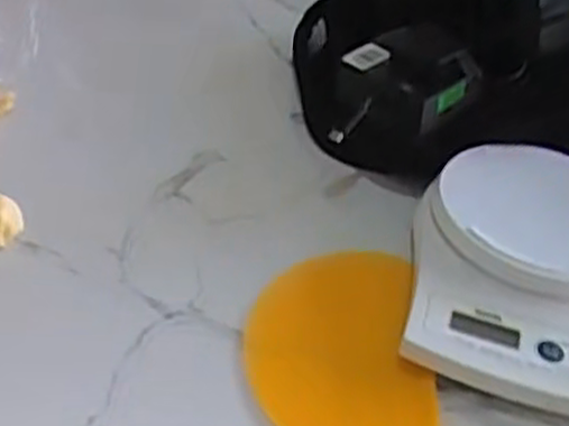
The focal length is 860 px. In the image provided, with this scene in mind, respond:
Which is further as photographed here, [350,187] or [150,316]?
[350,187]

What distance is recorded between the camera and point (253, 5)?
777 millimetres

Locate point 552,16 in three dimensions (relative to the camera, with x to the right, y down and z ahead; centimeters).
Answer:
(18.9, -13.9, 60.6)

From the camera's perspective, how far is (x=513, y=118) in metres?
0.590

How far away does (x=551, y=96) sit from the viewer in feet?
1.970

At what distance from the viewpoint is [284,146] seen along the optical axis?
621 mm

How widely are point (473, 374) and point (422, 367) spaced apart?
0.026 m

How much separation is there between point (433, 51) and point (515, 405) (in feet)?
0.827

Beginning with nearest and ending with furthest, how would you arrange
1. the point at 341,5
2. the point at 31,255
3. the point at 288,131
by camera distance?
the point at 31,255 < the point at 288,131 < the point at 341,5

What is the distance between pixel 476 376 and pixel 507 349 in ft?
0.077

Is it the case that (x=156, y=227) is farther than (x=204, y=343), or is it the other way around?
(x=156, y=227)

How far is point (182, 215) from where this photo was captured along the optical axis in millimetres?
537

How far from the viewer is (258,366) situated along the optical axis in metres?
0.459

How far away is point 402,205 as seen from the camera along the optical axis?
0.568 meters

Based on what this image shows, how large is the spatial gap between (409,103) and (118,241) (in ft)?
0.692

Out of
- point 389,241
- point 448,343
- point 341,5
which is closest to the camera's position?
point 448,343

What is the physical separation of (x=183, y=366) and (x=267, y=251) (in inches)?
3.87

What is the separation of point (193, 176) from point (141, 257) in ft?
0.282

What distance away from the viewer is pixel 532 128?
1.928ft

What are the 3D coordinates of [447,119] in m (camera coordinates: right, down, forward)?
(0.111, -0.064, 0.588)

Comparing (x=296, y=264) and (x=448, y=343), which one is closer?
(x=448, y=343)

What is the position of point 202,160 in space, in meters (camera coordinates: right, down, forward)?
(-0.056, -0.035, 0.582)

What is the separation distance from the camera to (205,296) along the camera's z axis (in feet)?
1.591
